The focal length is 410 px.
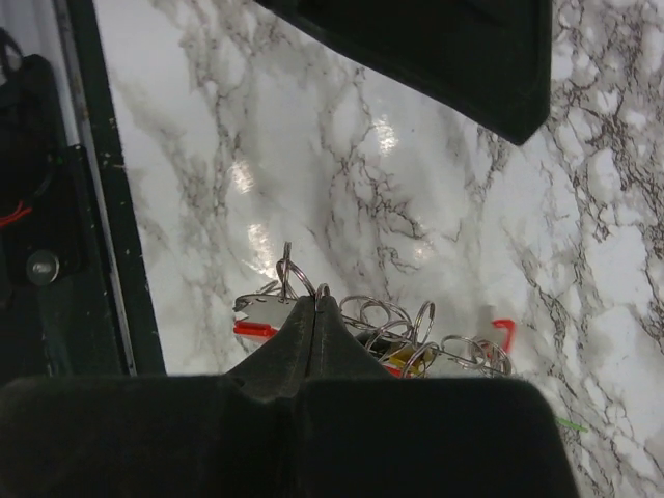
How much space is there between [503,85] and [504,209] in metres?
0.212

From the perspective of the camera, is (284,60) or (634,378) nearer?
(634,378)

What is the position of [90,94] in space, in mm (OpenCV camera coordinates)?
(-218, -140, 360)

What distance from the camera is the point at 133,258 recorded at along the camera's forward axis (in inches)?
13.57

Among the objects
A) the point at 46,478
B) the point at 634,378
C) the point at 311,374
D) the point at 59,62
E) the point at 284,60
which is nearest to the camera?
the point at 46,478

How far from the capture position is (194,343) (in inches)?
13.01

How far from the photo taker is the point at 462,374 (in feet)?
0.976

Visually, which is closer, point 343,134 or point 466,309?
point 466,309

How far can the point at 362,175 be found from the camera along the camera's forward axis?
12.67 inches

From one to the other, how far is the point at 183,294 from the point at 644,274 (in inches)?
13.85

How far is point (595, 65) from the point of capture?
0.304m

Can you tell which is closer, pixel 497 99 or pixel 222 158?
pixel 497 99

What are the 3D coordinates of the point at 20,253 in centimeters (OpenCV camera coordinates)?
(-27.2, 0.2, 34.9)

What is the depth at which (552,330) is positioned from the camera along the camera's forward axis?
29.6cm

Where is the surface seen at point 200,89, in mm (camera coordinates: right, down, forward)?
(-114, -137, 345)

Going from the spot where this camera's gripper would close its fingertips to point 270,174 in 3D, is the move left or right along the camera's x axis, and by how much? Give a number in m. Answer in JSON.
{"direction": "left", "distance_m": 0.046}

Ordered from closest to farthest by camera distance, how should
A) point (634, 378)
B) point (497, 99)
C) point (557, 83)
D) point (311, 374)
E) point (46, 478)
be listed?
point (46, 478), point (311, 374), point (497, 99), point (634, 378), point (557, 83)

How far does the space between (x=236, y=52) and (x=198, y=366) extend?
0.865ft

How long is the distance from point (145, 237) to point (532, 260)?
31.0 centimetres

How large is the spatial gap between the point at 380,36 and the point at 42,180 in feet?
1.182

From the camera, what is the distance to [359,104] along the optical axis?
0.326 meters

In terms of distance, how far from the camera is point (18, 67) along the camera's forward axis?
36.3 cm

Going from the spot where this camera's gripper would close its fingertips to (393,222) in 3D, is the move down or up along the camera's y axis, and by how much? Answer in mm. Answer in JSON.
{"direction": "up", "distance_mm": 42}

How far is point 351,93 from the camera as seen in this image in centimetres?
32.7

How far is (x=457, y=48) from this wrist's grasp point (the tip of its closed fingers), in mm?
93

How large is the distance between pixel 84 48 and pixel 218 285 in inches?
9.91

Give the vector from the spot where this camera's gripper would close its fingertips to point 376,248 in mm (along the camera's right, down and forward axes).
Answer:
(38, -22, 167)
